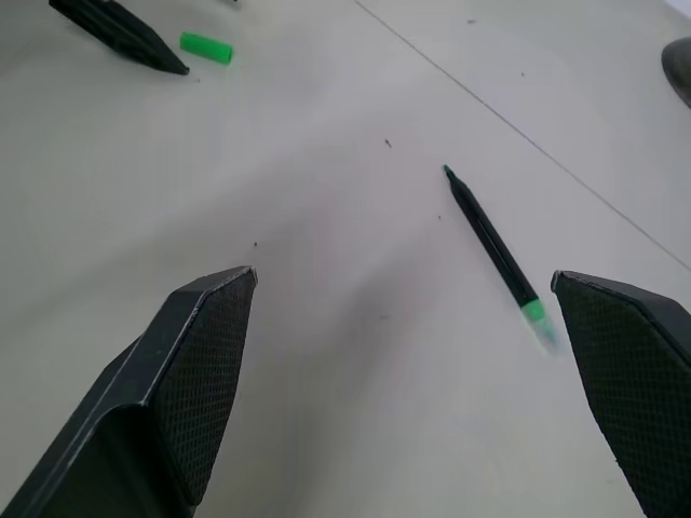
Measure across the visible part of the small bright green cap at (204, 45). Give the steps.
Physical size ≈ 3.5 cm
Endpoints: (181, 38), (231, 55)
Apparent size = √((231 - 181)² + (55 - 38)²) = 53 px
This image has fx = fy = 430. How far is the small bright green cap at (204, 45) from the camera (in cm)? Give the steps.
Distance = focal length · physical size / apparent size = 430 · 3.5 / 53 = 28.4 cm
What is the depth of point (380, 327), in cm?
23.3
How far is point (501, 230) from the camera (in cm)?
27.6
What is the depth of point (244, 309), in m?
0.096
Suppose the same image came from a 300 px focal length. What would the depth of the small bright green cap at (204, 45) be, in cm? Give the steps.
Distance = focal length · physical size / apparent size = 300 · 3.5 / 53 = 19.8 cm
